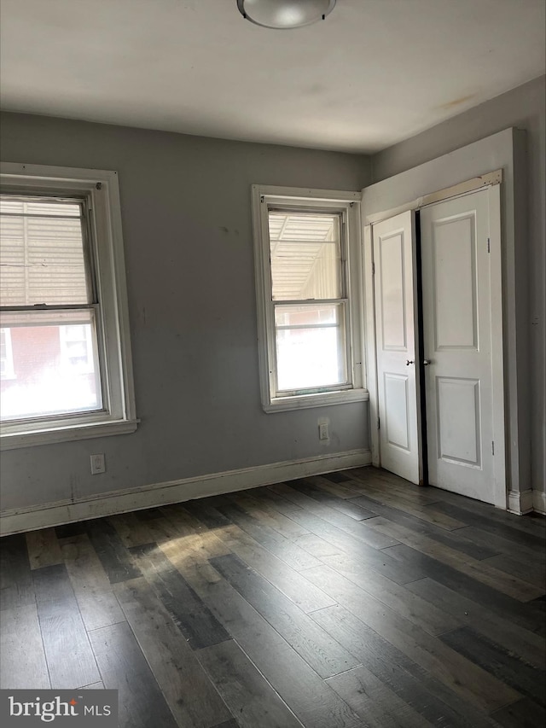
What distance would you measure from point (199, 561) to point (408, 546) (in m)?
1.15

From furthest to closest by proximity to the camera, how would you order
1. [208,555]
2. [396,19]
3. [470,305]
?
[470,305], [208,555], [396,19]

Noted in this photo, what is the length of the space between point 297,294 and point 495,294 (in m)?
1.58

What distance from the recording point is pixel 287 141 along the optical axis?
4.13 m

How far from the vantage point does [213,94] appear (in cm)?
319

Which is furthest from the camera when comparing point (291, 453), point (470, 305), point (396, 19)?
point (291, 453)

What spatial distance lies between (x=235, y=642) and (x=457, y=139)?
11.2 ft

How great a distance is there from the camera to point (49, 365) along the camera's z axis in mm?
3576

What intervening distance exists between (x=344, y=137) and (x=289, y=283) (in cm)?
118

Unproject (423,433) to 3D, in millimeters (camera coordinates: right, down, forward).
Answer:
(1134, 527, 4055)

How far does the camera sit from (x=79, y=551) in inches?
123

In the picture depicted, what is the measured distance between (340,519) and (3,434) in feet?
7.26

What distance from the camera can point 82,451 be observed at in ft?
11.9

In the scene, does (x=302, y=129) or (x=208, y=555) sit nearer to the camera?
(x=208, y=555)

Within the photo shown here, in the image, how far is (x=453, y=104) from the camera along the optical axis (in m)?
3.52

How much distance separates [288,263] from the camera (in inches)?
172

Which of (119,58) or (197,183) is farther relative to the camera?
(197,183)

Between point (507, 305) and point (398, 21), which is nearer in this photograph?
point (398, 21)

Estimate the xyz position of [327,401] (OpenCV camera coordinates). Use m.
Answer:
(0.45, 0.31, 4.46)

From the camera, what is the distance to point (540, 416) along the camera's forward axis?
3.32 m

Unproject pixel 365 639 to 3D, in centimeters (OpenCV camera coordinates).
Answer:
(37, 109, 213)

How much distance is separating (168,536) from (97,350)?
4.44ft

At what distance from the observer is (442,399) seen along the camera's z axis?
12.6ft
